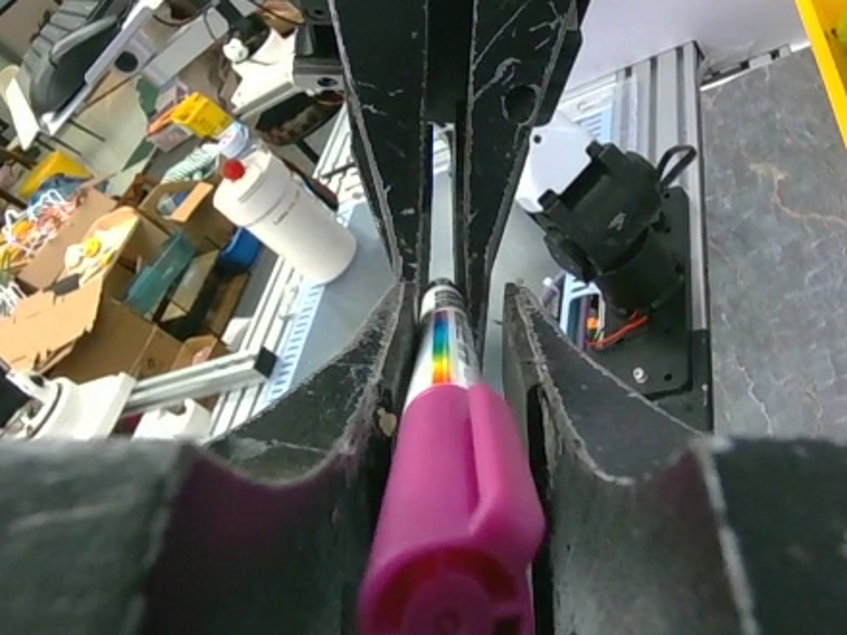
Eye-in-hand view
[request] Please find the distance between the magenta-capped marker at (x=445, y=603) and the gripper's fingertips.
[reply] about 8.8 centimetres
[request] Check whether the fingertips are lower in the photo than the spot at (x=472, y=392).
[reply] no
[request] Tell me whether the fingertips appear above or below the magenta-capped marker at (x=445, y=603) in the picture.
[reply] above
